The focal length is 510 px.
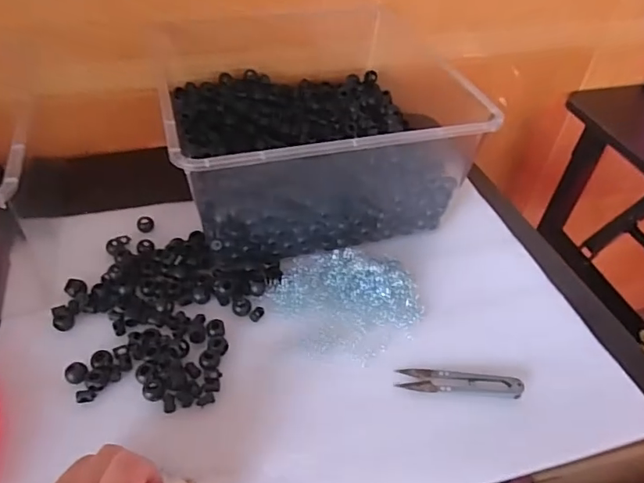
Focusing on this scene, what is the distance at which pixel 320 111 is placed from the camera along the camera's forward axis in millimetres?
645

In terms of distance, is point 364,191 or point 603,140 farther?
point 603,140

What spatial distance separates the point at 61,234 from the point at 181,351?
0.200 meters

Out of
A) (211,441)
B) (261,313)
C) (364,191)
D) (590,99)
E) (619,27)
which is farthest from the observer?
(590,99)

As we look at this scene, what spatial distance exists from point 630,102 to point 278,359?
2.658 feet

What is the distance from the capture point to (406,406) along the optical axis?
16.18 inches

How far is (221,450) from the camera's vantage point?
0.375 metres

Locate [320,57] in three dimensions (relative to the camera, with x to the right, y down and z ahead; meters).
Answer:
(-0.002, -0.239, 0.684)

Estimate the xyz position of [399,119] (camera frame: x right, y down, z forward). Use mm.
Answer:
(91, -143, 614)

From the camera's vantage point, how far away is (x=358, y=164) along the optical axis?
1.827 feet

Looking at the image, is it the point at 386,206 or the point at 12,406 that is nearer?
the point at 12,406

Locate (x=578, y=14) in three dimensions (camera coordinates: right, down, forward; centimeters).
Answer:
(37.5, -33.1, 78.1)

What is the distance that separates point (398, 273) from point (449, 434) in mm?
159

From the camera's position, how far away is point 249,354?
0.436 meters

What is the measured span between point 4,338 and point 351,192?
0.347 meters

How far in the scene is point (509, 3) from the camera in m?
0.771

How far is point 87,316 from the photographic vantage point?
1.490 ft

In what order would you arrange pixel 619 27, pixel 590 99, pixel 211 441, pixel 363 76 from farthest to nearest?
pixel 590 99 > pixel 619 27 > pixel 363 76 > pixel 211 441

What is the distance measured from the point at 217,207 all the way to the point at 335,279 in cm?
13.1

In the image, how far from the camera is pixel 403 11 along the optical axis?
78.8cm

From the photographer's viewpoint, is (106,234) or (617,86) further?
(617,86)

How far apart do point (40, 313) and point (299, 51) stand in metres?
0.443

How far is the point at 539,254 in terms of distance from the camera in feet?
1.773
